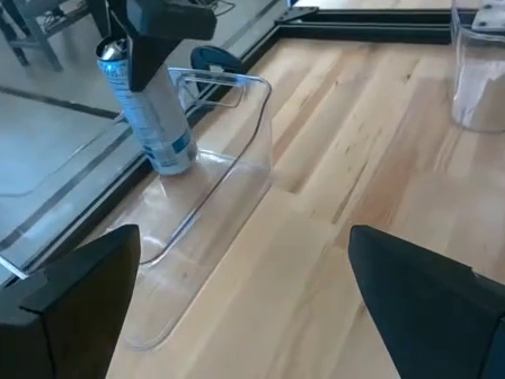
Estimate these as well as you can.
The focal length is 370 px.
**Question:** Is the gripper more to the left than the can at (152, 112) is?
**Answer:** No.

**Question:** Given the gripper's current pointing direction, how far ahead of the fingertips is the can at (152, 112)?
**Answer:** Approx. 0.265 metres.

